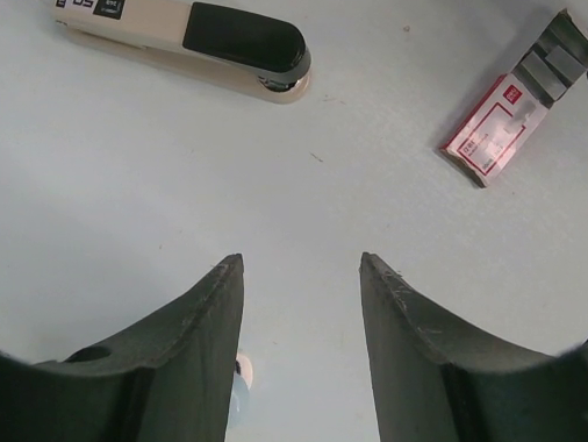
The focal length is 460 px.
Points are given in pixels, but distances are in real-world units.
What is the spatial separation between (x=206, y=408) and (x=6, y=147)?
0.831ft

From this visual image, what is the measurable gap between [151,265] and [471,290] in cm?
21.0

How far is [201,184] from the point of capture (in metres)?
0.286

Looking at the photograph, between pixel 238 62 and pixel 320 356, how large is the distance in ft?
0.617

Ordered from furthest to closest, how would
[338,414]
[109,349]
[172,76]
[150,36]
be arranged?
[338,414] > [172,76] > [150,36] > [109,349]

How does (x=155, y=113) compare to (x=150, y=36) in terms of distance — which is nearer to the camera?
(x=150, y=36)

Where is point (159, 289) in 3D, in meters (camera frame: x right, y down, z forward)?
(-0.084, 0.042, 0.288)

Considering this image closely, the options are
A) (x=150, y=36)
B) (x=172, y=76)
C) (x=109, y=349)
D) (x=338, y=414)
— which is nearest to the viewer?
(x=109, y=349)

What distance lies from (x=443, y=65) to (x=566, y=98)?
0.296 feet

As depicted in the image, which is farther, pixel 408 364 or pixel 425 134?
pixel 425 134

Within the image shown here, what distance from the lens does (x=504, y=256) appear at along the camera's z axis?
30.3 cm

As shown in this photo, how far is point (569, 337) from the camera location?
312 mm

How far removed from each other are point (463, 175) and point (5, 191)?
0.288 meters

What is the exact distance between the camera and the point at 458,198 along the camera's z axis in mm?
298

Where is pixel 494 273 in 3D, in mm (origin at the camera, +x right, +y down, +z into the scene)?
(136, 36, 304)

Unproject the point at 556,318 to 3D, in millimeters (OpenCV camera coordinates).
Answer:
(183, 68, 310)

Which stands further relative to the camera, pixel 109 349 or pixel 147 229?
pixel 147 229

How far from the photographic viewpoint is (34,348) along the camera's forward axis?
0.936 feet

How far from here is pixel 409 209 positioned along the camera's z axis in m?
0.296

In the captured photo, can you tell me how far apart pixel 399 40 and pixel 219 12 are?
0.121 metres

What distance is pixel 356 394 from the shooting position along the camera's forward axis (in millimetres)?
302

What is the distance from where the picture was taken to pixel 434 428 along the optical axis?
0.218 ft

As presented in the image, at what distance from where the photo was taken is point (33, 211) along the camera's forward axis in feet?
0.922
